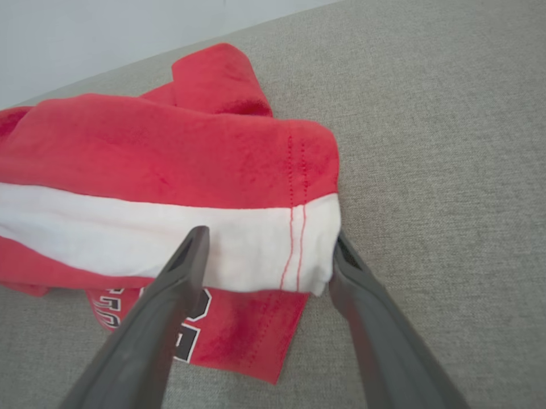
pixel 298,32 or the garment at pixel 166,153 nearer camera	the garment at pixel 166,153
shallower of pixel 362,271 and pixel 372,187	pixel 362,271
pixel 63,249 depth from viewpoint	14 centimeters
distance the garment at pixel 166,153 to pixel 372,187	11 centimeters
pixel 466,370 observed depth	9 centimeters
